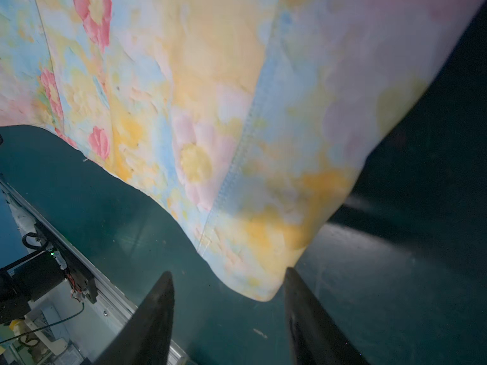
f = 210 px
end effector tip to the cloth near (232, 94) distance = 3 inches
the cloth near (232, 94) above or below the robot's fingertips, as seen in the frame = above
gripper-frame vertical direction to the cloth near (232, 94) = up
